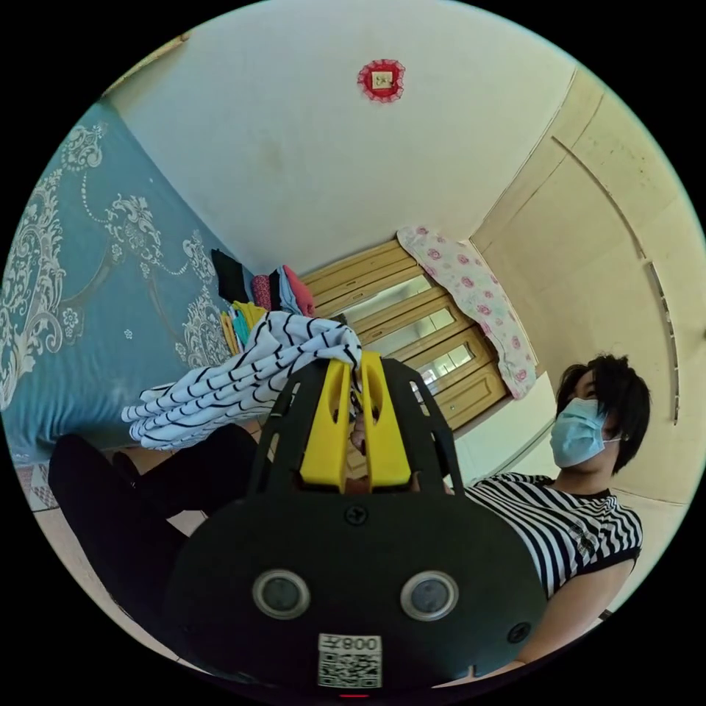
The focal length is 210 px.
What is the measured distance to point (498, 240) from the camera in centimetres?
207.7

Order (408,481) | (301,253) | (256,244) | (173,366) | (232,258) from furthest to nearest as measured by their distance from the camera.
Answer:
1. (301,253)
2. (256,244)
3. (232,258)
4. (173,366)
5. (408,481)

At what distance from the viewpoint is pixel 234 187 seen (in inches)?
30.55

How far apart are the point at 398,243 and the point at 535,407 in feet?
8.773

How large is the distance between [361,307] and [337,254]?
1.952 feet

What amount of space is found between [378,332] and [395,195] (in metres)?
1.189

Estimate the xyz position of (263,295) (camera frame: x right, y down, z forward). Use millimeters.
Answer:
(-646, -441, 1345)

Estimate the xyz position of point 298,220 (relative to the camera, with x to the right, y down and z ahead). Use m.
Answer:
(-0.402, -0.979, 1.251)

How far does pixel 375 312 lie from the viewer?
1865 mm

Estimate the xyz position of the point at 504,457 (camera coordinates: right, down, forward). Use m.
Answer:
(1.892, 1.267, 2.007)

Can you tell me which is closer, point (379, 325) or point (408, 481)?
point (408, 481)

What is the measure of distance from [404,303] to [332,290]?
674 millimetres

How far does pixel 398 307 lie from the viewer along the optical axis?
1.847 m

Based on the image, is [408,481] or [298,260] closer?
[408,481]

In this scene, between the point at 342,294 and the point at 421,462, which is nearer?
the point at 421,462

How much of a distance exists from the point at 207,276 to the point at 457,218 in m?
2.599

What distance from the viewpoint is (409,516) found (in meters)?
0.045

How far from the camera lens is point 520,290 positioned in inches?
81.46

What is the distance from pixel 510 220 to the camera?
5.713 ft

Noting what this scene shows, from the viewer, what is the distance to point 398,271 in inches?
73.15

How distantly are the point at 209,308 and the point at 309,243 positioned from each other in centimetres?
112.4

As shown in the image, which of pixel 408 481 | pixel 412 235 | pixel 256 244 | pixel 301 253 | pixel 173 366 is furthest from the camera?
pixel 412 235

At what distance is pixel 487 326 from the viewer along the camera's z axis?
5.330ft
